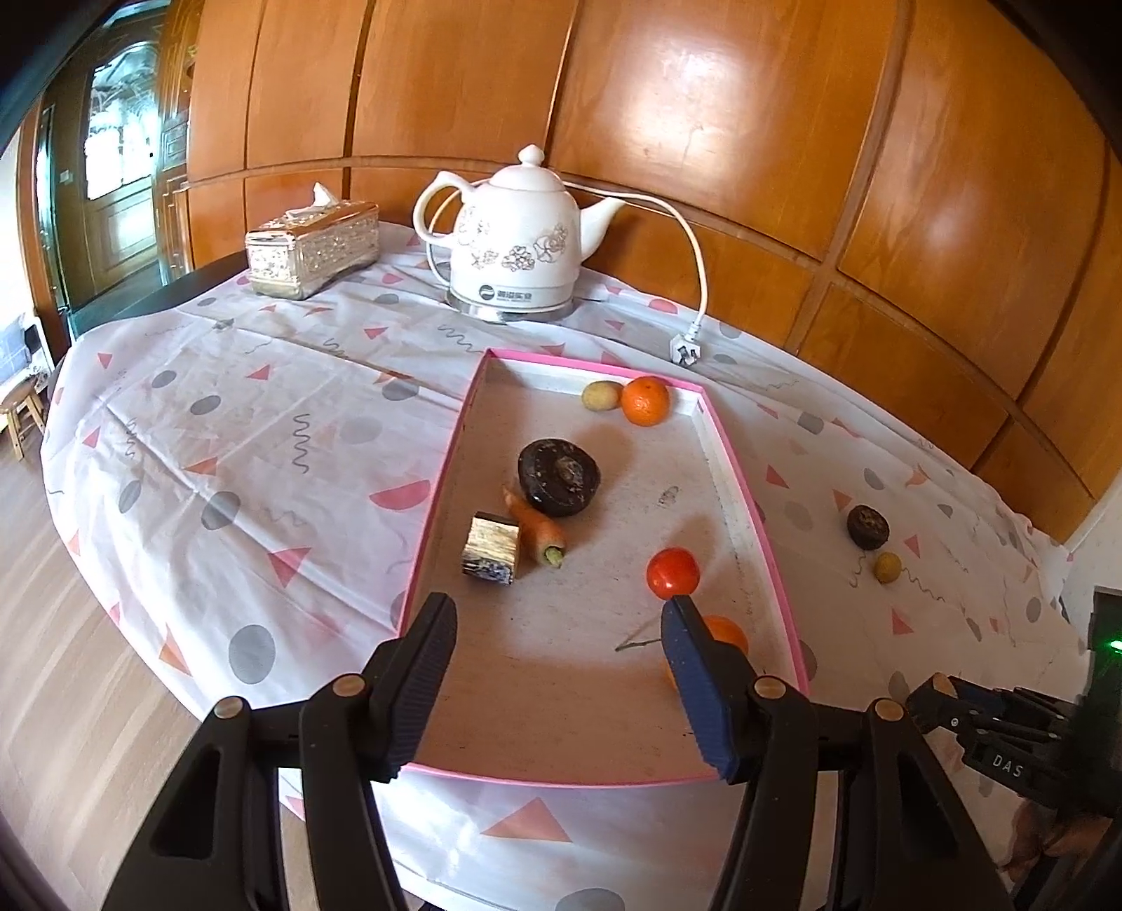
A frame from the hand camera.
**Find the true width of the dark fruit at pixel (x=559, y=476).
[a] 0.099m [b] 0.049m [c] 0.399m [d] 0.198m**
[b] 0.049m

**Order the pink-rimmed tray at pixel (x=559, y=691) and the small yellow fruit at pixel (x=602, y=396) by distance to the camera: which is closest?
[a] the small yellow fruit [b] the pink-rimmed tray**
[b] the pink-rimmed tray

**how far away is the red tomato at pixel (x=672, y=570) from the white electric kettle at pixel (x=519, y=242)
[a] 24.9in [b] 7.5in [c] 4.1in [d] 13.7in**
[d] 13.7in

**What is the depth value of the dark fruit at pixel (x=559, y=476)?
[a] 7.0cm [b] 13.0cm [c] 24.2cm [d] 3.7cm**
[c] 24.2cm

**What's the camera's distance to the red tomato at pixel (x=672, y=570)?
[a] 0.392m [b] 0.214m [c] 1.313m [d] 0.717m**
[b] 0.214m

